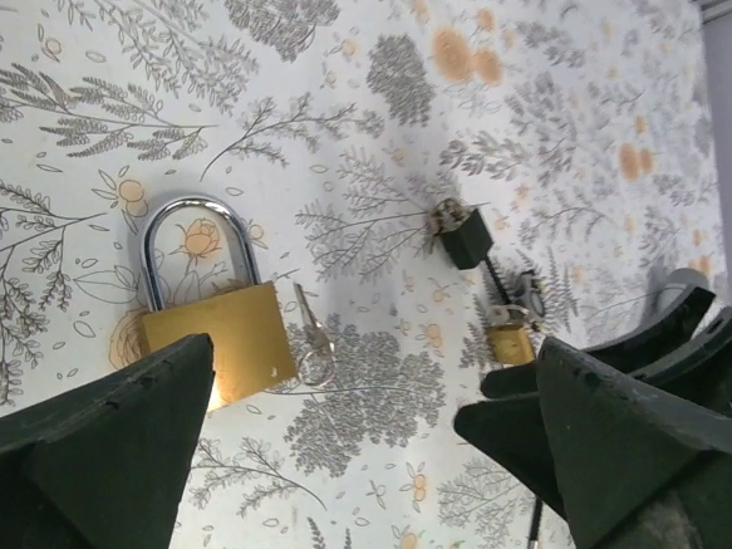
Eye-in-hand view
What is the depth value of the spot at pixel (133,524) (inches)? 4.1
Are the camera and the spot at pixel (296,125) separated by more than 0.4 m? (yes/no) No
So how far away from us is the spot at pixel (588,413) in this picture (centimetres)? 11.1
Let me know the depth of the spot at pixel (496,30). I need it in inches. 16.9
